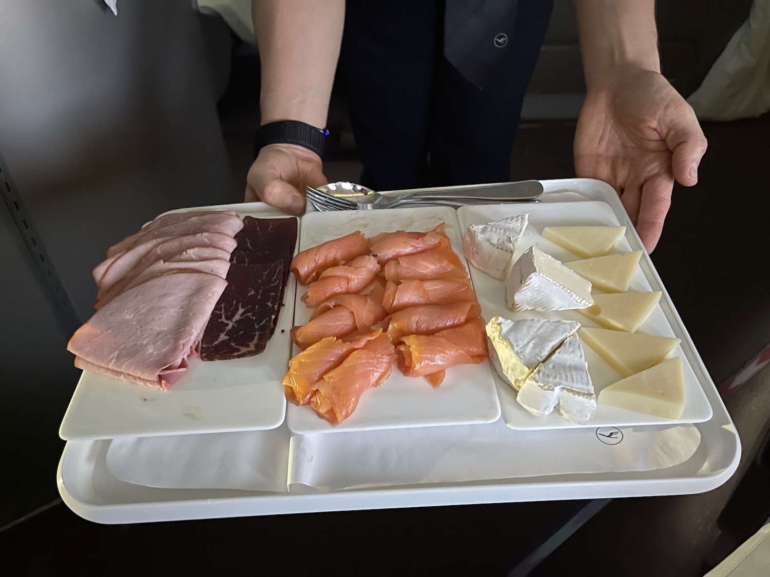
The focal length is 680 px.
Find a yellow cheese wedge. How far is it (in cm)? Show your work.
Position in the image: (628, 349)
Endpoints: (580, 338), (668, 355)
Size in the image = sqrt((668 - 580)**2 + (355 - 338)**2) = 90 px
Physical size ~ 5.7 cm
Depth = focal length * physical size / size in the image = 680 * 5.7 / 90 = 43.1 cm
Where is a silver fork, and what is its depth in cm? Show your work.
Position in the image: (422, 196)
Endpoints: (309, 198), (542, 192)
Size in the image = sqrt((542 - 309)**2 + (198 - 192)**2) = 233 px
Physical size ~ 19.5 cm
Depth = focal length * physical size / size in the image = 680 * 19.5 / 233 = 56.9 cm
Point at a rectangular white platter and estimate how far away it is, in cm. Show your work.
Position in the image: (176, 506)
Endpoints: (75, 511), (722, 404)
Size in the image = sqrt((722 - 75)**2 + (511 - 404)**2) = 656 px
Physical size ~ 38.7 cm
Depth = focal length * physical size / size in the image = 680 * 38.7 / 656 = 40.1 cm
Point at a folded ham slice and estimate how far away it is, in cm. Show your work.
Position in the image: (149, 329)
Endpoints: (79, 367), (226, 284)
Size in the image = sqrt((226 - 79)**2 + (367 - 284)**2) = 169 px
Physical size ~ 11.4 cm
Depth = focal length * physical size / size in the image = 680 * 11.4 / 169 = 45.9 cm
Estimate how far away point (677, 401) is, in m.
0.403
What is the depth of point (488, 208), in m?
0.547
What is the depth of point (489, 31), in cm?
58.7
